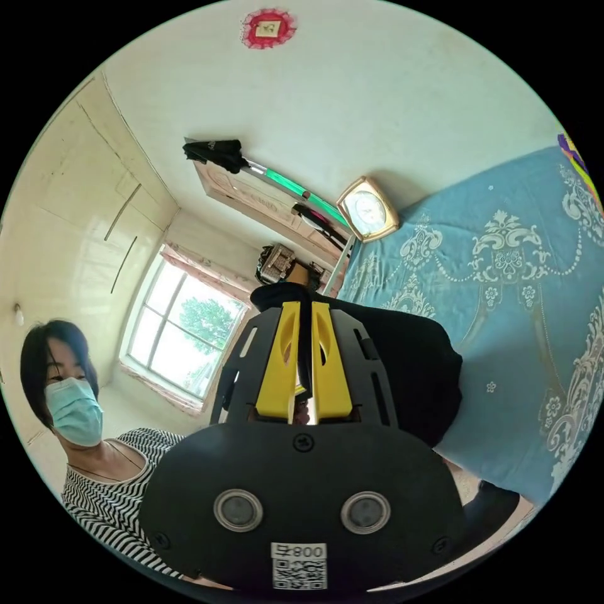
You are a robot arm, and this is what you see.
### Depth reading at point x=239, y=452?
Around 0.04 m.

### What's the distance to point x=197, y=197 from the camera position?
Around 2.02 m.

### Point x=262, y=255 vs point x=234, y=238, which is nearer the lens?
Point x=262, y=255.

